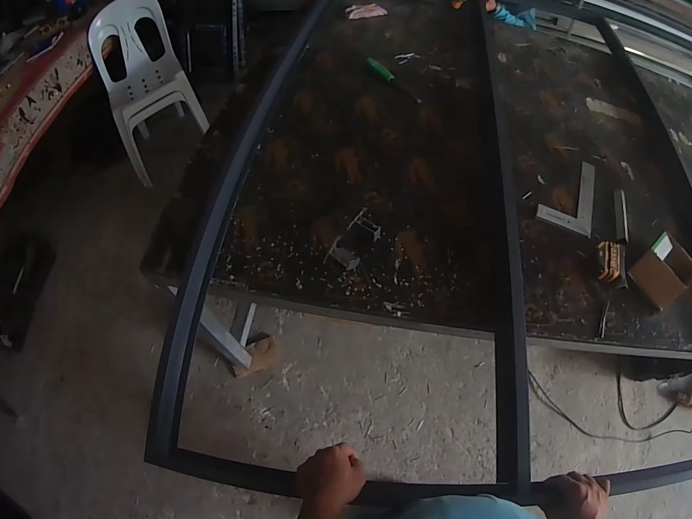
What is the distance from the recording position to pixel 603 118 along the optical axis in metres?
0.95

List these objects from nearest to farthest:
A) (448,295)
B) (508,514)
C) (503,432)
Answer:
(508,514) < (503,432) < (448,295)

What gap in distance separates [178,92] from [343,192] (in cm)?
124.8

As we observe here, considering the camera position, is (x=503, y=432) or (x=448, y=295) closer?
(x=503, y=432)

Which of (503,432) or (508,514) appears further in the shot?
(503,432)

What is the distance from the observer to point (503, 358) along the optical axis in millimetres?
608

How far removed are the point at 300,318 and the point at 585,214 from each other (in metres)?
1.02

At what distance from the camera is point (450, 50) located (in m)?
1.08

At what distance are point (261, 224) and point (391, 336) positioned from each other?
31.37 inches

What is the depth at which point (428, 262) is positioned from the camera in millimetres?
724

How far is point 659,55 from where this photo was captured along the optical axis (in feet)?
5.01

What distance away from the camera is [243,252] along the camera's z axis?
0.75 m

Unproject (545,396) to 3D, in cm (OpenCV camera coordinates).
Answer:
(70.5, 50.5, 126.4)

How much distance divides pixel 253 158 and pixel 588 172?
0.80 metres

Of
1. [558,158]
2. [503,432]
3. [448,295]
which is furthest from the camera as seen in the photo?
[558,158]

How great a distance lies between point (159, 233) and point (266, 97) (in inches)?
16.30

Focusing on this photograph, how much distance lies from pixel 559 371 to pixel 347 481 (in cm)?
113.9

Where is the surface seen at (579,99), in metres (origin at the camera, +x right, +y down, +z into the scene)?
(0.676, -0.498, 0.987)

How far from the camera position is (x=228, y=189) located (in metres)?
0.78

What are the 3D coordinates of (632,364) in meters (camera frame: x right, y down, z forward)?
(1.132, 0.434, 1.272)

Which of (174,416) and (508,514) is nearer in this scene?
(508,514)

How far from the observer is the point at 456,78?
39.83 inches

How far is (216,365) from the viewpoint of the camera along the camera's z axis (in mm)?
1368
